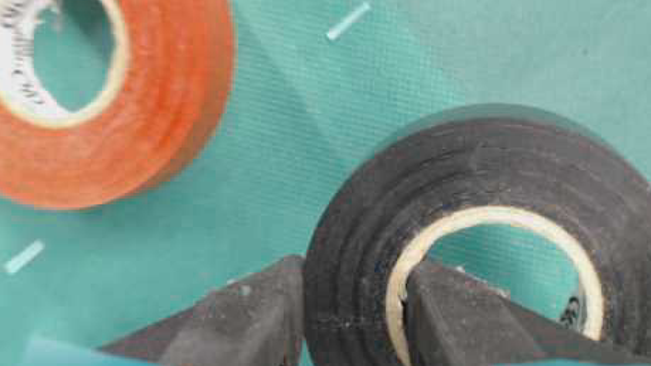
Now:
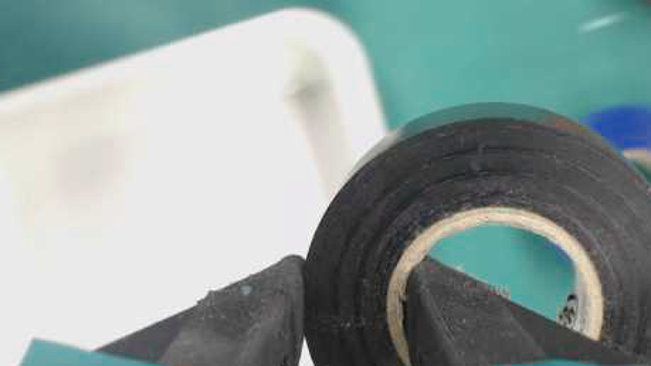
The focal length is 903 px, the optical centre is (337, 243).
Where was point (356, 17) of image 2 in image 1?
out of view
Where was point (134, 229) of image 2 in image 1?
out of view
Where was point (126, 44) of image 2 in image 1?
out of view
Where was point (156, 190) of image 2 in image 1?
out of view
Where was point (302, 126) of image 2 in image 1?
out of view
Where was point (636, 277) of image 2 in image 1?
moved
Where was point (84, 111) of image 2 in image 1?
out of view
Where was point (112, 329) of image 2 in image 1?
out of view
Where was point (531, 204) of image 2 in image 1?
moved
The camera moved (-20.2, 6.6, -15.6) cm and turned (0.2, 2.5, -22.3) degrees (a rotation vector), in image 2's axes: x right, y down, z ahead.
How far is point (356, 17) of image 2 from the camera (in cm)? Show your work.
Same point in image 1: out of view, so can't triangulate
Estimated depth ≈ 40.9 cm
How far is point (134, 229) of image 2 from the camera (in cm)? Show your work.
Same point in image 1: out of view, so can't triangulate
Estimated depth ≈ 43.9 cm
